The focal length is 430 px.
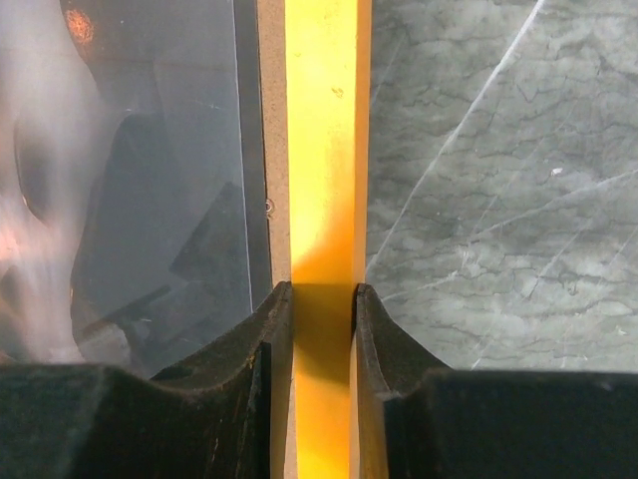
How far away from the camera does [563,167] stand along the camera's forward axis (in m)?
0.189

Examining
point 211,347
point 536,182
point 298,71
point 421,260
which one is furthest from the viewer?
point 421,260

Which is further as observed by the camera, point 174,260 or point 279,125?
point 174,260

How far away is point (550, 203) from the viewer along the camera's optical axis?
7.66 inches

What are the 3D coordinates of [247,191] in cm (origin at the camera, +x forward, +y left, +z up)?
(21.6, 3.5, 2.4)

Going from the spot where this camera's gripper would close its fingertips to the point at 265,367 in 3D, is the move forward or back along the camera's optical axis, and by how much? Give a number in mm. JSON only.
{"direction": "back", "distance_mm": 61}

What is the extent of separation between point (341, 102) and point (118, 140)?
0.487ft

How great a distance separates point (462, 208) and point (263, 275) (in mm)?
105

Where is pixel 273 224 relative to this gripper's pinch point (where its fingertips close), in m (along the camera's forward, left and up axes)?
(0.069, 0.025, 0.026)

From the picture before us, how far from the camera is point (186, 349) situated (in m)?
0.247

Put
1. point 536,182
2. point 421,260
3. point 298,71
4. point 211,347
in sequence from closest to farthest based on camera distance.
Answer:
1. point 211,347
2. point 298,71
3. point 536,182
4. point 421,260

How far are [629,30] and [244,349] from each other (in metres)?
0.198

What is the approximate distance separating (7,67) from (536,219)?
0.273m

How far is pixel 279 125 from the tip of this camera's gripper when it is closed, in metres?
0.093

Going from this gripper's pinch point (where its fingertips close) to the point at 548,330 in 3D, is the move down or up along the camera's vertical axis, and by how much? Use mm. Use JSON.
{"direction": "down", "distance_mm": 28}

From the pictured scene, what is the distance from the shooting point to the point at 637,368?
20.9 centimetres

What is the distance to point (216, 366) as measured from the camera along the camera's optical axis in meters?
0.078

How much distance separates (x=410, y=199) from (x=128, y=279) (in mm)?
158

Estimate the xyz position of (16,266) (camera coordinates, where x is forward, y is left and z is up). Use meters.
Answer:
(0.253, 0.171, -0.015)

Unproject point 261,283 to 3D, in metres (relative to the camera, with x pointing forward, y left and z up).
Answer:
(0.228, 0.030, -0.023)

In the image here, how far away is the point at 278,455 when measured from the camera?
107 millimetres

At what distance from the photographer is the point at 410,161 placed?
201mm

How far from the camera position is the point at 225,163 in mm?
215

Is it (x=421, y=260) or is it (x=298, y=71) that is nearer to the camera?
(x=298, y=71)

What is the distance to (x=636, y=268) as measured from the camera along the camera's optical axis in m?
0.196

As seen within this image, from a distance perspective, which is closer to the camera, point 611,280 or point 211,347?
point 211,347

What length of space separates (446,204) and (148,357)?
0.187 meters
